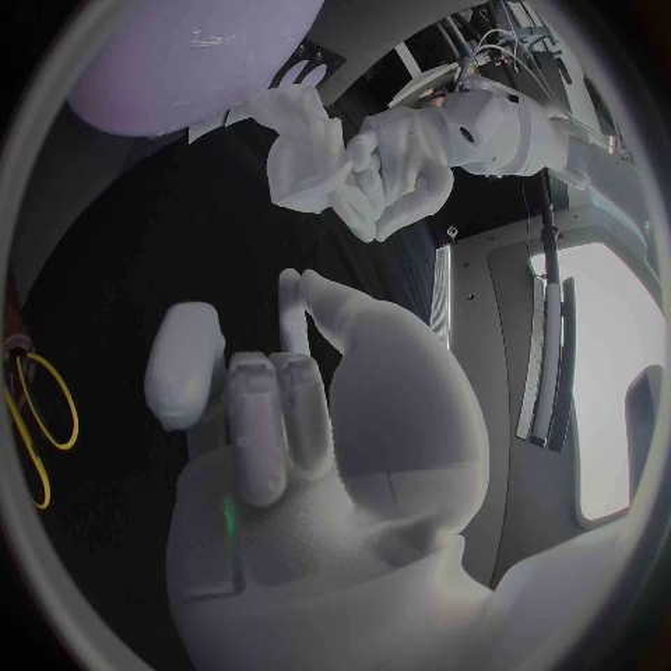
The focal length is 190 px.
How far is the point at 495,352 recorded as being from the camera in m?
1.44

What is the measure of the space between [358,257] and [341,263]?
16.0 cm

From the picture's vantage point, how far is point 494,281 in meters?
1.91

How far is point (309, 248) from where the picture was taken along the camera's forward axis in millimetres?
752

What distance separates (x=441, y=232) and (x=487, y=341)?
208.8 centimetres

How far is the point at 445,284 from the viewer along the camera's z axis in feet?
7.37

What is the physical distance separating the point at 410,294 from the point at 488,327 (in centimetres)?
107.2

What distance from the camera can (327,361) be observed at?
0.80 m

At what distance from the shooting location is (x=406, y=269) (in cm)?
153.3

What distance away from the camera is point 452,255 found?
2694 mm

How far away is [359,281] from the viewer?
998 millimetres

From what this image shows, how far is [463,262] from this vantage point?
2.46 metres

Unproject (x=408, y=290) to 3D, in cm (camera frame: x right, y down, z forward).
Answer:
(68.2, -31.4, 153.8)

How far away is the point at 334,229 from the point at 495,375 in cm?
171.2

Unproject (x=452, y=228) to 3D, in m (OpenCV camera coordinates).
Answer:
(2.179, -1.529, 2.757)

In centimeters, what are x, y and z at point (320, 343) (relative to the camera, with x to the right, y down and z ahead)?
(-4.0, 2.7, 77.9)
